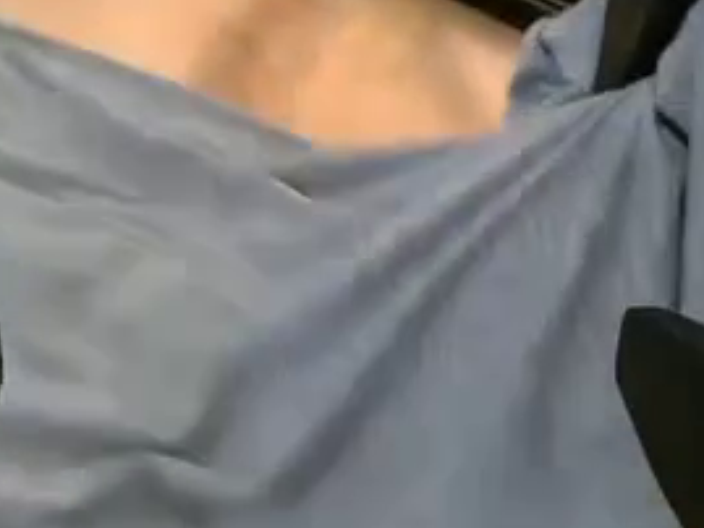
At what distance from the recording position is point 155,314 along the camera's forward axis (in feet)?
1.07

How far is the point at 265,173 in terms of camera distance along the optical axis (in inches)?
15.44

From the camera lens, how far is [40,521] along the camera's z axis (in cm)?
26.9

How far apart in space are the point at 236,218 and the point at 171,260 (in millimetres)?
39

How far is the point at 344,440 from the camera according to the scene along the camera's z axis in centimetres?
29.9

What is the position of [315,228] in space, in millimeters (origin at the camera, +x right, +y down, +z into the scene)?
(-17, -16, 379)

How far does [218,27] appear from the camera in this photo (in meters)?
0.45

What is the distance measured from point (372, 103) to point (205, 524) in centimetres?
24.4

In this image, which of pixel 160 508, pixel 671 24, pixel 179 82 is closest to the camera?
pixel 671 24

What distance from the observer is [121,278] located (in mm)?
332

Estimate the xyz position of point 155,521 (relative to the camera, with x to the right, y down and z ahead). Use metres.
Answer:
(-0.066, 0.085, 0.282)

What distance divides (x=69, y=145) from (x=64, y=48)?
0.211ft

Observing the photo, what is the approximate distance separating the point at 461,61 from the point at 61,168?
250 mm

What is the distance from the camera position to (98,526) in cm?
27.5

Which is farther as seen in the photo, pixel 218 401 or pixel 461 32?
pixel 461 32

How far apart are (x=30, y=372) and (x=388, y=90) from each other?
0.25 meters

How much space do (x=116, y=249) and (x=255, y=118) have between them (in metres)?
0.11

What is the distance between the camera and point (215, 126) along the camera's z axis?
0.40 metres

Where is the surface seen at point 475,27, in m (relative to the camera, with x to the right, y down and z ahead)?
(0.074, -0.145, 0.523)

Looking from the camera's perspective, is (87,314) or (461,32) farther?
(461,32)

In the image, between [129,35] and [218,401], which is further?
[129,35]

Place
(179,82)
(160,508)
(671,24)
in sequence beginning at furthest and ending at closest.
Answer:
(179,82) > (160,508) > (671,24)

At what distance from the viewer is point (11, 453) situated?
0.912 ft
